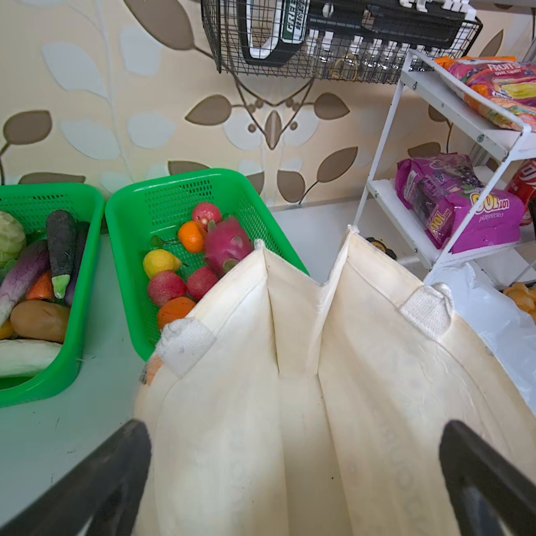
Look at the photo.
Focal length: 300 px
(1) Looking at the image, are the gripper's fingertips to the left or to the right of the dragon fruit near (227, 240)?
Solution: right
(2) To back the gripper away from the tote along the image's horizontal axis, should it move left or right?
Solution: left
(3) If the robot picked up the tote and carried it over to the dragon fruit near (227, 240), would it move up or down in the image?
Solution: up
